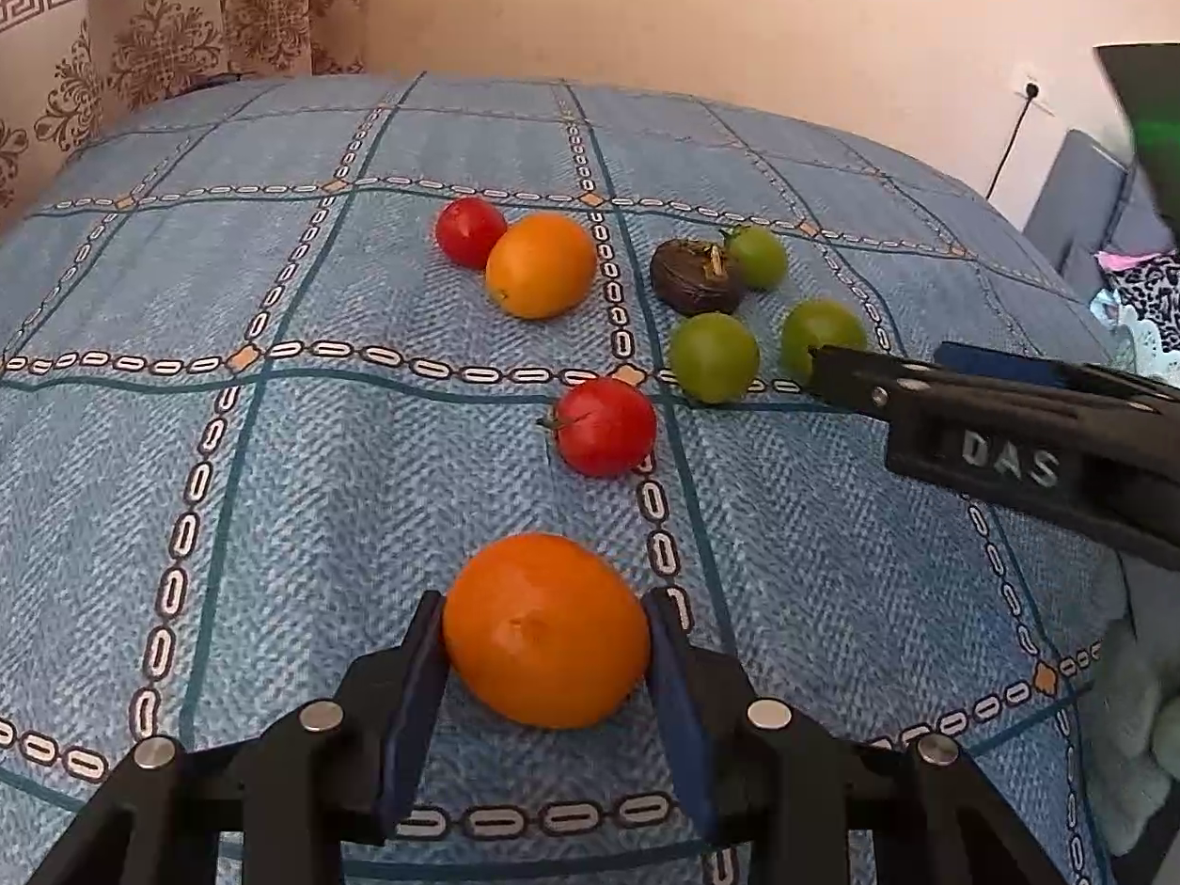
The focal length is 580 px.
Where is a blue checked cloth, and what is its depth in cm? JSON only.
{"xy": [177, 462], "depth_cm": 14.0}
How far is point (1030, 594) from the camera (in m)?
0.14
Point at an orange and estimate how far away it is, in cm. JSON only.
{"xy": [548, 636], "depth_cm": 9.8}
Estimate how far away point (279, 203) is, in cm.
23.1
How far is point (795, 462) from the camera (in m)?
0.17
